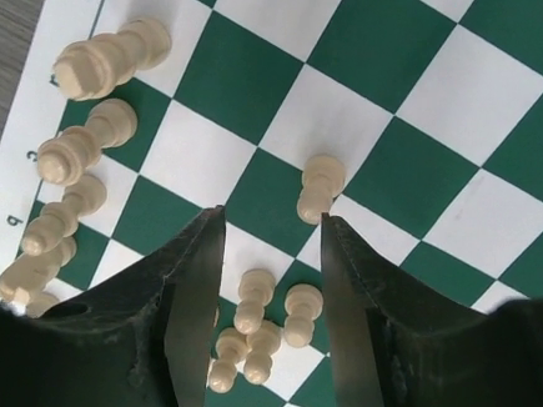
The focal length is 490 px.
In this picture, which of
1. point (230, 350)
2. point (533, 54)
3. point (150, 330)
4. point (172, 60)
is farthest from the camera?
point (230, 350)

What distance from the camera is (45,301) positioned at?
0.780 feet

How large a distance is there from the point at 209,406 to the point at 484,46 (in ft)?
0.70

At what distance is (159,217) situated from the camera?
0.21 metres

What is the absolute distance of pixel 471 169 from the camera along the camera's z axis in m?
0.18

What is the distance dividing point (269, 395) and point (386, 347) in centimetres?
20.3

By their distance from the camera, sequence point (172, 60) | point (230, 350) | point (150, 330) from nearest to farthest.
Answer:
point (150, 330) < point (172, 60) < point (230, 350)

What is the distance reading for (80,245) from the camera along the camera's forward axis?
22.3cm

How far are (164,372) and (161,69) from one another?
129 mm

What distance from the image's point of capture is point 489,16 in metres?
0.15

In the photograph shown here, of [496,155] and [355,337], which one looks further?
[496,155]

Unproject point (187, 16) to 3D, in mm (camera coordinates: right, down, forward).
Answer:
(-29, -65, 167)

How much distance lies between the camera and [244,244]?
8.23 inches

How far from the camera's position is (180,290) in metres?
0.09

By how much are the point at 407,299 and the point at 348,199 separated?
0.11m

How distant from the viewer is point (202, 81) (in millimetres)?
177

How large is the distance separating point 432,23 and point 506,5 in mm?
23

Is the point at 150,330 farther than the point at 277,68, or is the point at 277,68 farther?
the point at 277,68

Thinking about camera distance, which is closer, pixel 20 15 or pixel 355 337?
pixel 355 337

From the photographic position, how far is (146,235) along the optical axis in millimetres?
215

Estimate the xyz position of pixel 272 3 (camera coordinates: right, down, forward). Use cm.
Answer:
(0.0, -6.8, 16.0)

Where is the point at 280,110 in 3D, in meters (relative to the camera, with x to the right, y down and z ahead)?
(0.003, -0.034, 0.178)

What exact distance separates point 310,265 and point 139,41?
112 mm
